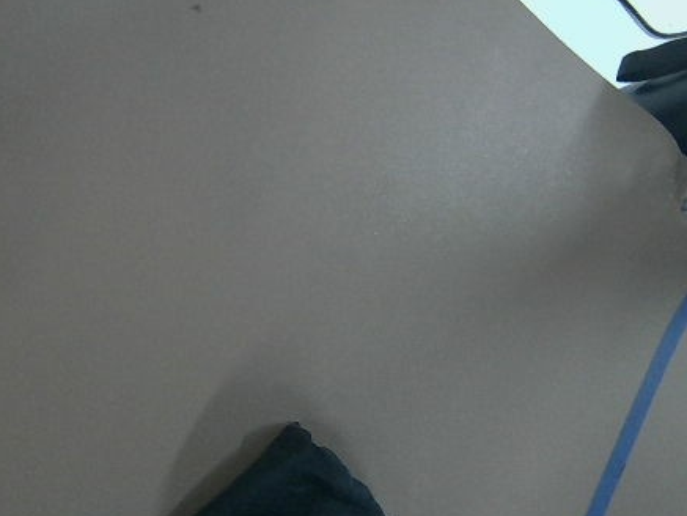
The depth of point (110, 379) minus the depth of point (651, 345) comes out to -5 inches.
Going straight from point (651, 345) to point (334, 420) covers 7 inches.
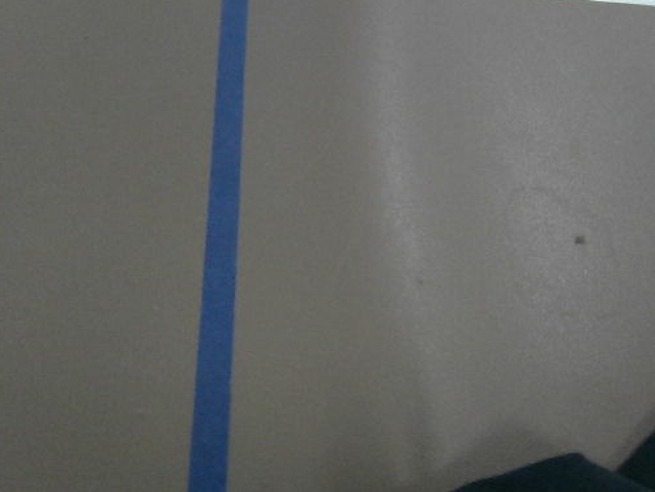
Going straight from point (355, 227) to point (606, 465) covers 4 inches.
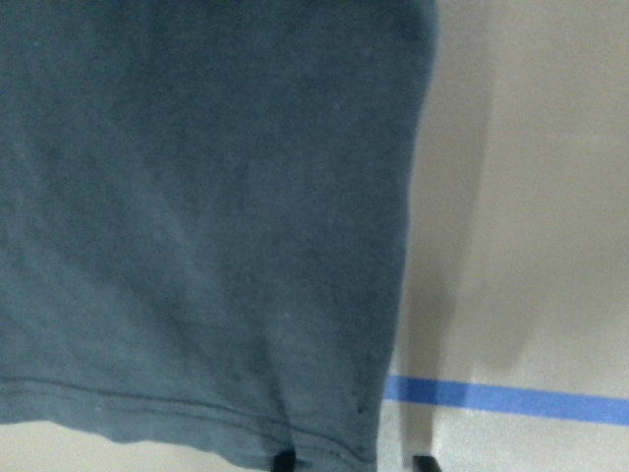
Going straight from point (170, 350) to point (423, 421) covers 3 inches.
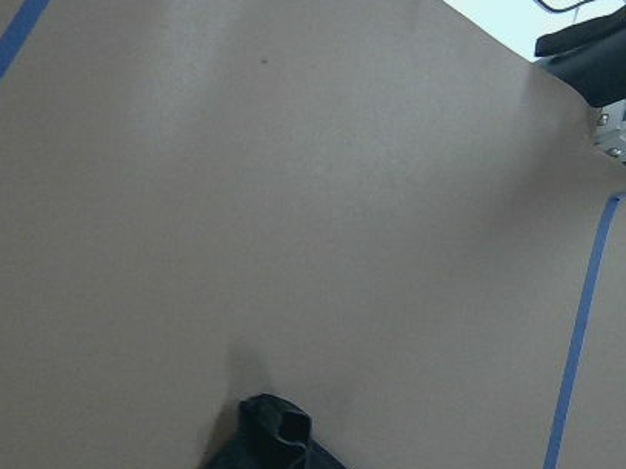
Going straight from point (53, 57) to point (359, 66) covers 7 inches.
